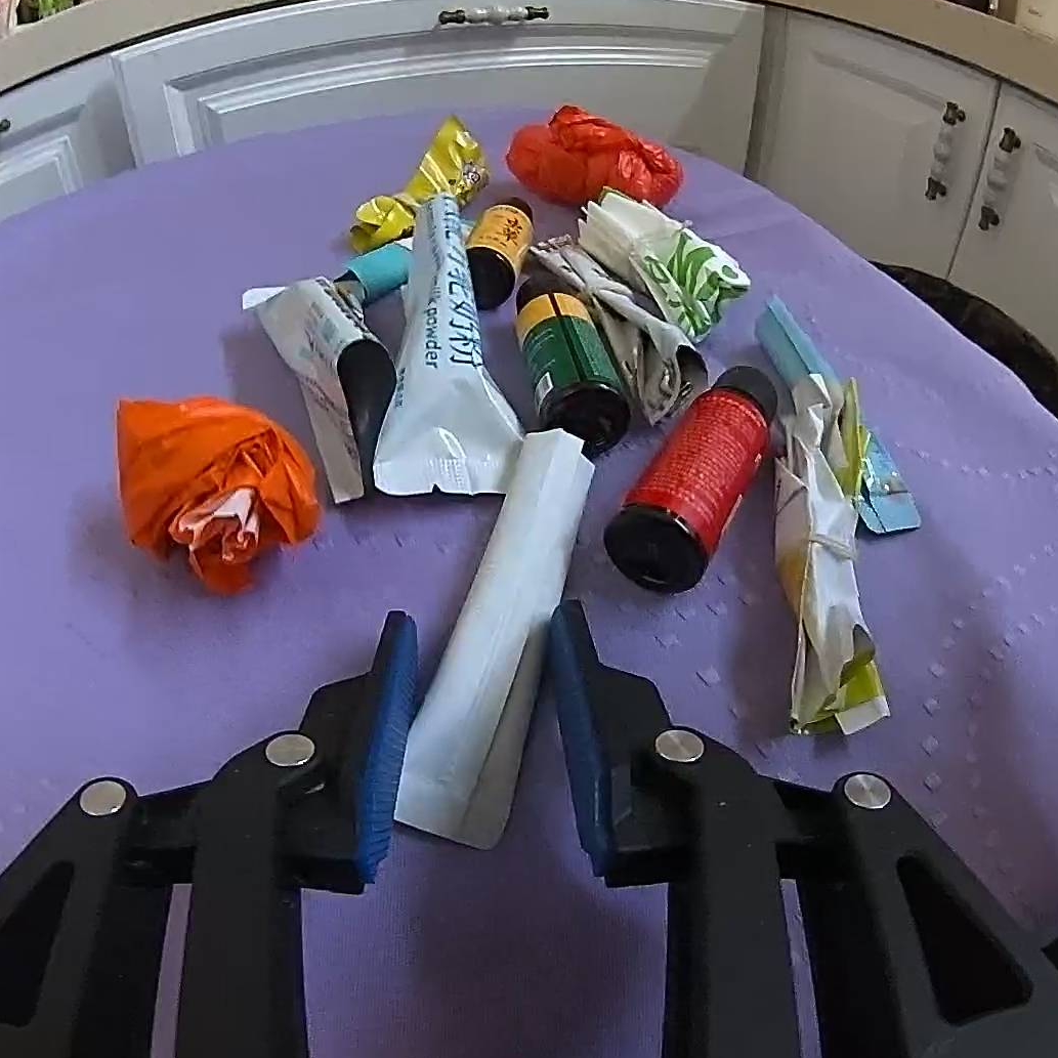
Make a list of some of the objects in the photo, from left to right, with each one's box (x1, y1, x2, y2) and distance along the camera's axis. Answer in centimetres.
- orange crumpled wrapper: [117, 396, 321, 594]; 11.5 cm
- yellow crumpled wrapper: [350, 116, 490, 253]; 26.9 cm
- small brown bottle: [467, 198, 534, 311]; 20.5 cm
- red crumpled plastic bag: [507, 105, 684, 207]; 24.8 cm
- red bottle: [604, 367, 778, 594]; 12.1 cm

